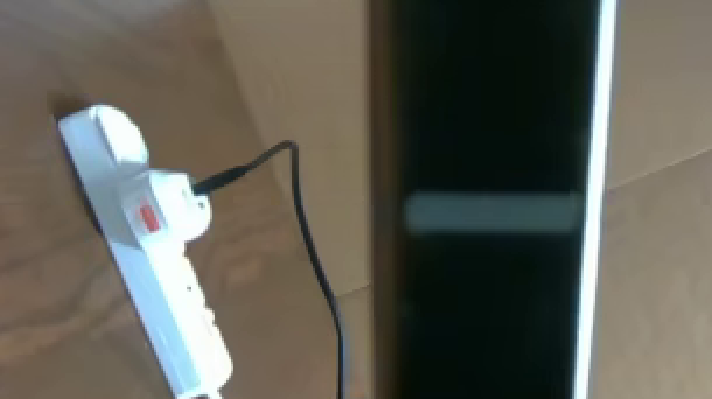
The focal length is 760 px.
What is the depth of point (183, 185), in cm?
50.7
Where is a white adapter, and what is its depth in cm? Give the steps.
Position in the image: (155, 215)
Endpoints: (105, 106), (227, 379)
Size in the image = sqrt((227 - 105)**2 + (379 - 106)**2) = 299 px
True size ~ 20.3 cm
Depth = focal length * true size / size in the image = 760 * 20.3 / 299 = 51.6 cm
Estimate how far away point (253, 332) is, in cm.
67.9
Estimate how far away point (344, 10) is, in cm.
90.9
